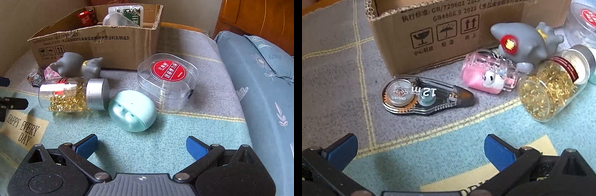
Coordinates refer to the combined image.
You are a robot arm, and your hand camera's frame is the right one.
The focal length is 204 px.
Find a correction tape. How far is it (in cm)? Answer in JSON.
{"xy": [423, 97], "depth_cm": 18.2}
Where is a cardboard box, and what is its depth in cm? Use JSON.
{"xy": [451, 33], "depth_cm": 18.4}
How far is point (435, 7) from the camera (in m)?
0.157
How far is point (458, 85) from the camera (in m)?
0.199
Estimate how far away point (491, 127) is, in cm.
16.9
